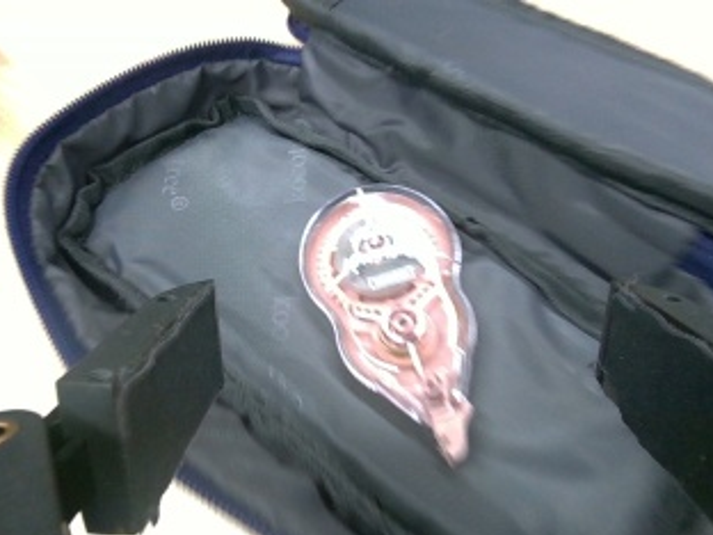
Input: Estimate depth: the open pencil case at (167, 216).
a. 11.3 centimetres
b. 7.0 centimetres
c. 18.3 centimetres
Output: c
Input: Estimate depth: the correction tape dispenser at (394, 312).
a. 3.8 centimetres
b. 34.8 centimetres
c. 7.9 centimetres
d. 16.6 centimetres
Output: d
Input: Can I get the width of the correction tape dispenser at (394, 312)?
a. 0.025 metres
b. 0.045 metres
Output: b
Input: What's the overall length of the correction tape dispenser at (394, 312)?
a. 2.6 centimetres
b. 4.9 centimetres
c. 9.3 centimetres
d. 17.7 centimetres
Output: c
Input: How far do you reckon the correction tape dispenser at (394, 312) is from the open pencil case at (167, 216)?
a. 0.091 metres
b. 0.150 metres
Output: a
